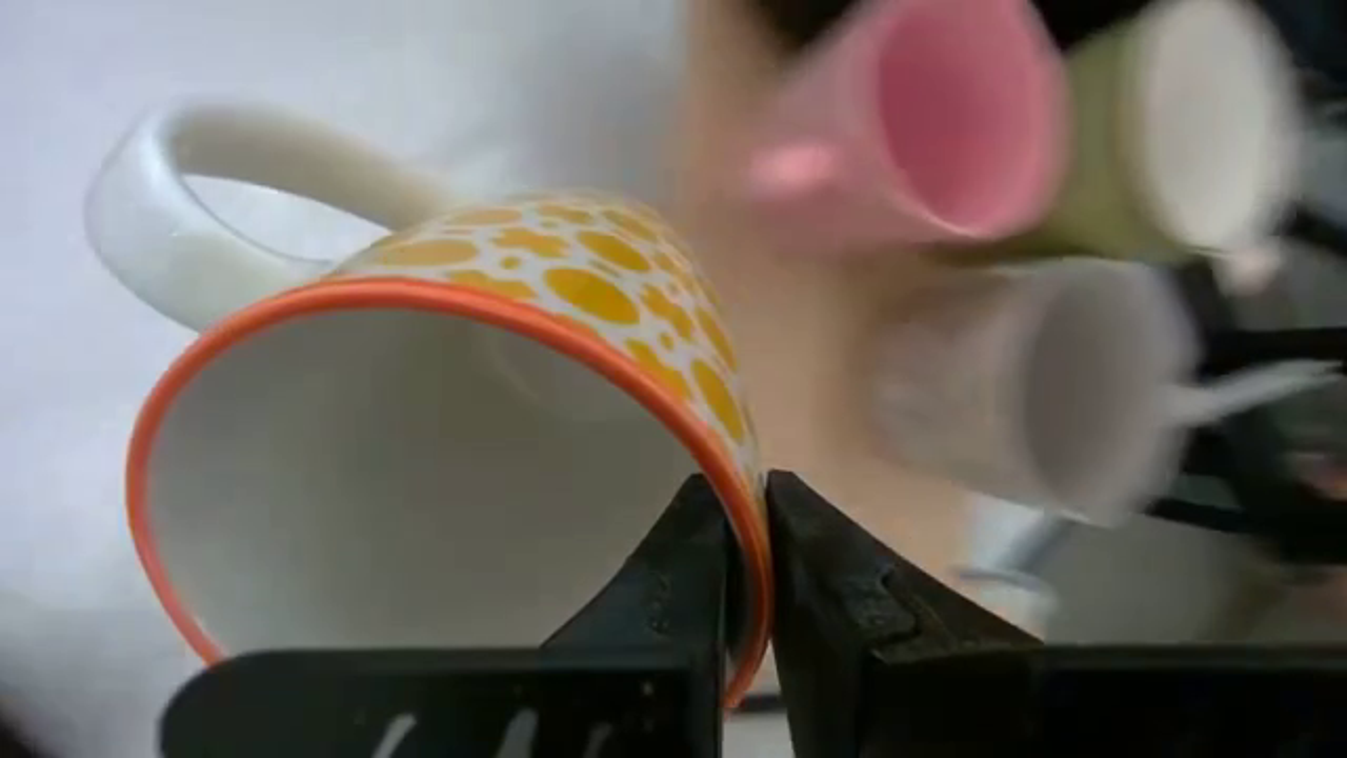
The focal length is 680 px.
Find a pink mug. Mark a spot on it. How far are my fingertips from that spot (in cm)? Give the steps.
Where the fingertips would meet: pixel (742, 504), depth ≈ 11.0 cm
Pink mug: pixel (910, 150), depth ≈ 29.6 cm
Ahead = object depth − fingertip depth = 29.6 − 11.0 = 18.6 cm
Right of the fingertips ≈ 9.1 cm
Down from the fingertips ≈ -12.2 cm
Total distance = √(ahead² + right² + down²) = √(18.6² + 9.1² + (-12.2)²) = 24.0 cm
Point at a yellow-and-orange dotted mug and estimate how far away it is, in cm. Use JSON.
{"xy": [436, 413], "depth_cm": 15.6}
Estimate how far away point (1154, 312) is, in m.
0.276
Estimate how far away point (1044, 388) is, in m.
0.326
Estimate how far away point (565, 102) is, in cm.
41.8
